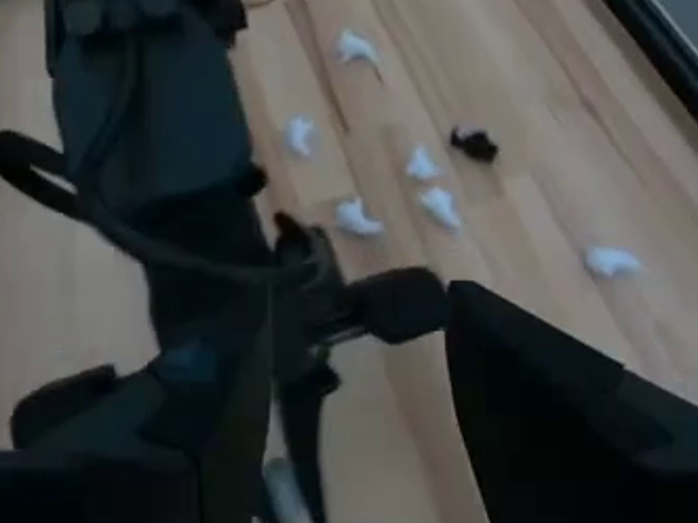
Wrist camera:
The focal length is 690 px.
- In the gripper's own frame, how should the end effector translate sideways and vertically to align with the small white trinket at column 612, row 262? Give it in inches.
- Move the gripper 7.6 inches right and 5.4 inches down.
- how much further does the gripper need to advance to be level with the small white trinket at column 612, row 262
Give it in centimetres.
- Still 29.2 centimetres.
